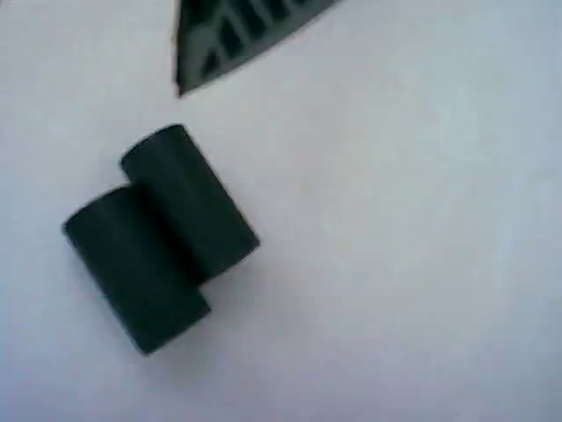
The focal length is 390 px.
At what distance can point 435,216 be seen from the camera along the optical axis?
0.180m

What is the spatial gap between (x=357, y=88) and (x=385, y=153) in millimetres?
31

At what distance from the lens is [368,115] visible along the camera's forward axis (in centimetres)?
17.7

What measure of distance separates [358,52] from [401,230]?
0.082 m

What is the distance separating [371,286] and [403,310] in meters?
0.019

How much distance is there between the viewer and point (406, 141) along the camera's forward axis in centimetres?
17.8

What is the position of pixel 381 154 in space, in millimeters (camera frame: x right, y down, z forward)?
(41, -26, 177)

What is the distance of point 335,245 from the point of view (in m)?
0.176

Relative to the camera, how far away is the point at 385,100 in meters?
0.177

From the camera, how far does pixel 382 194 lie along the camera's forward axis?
0.178 m

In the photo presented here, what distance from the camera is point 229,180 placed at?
17.1 cm

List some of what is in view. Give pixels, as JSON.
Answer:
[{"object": "sleeves", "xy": [159, 238]}]

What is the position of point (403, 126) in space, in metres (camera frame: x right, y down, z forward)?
(0.051, -0.038, 0.178)

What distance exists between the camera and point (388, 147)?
178mm
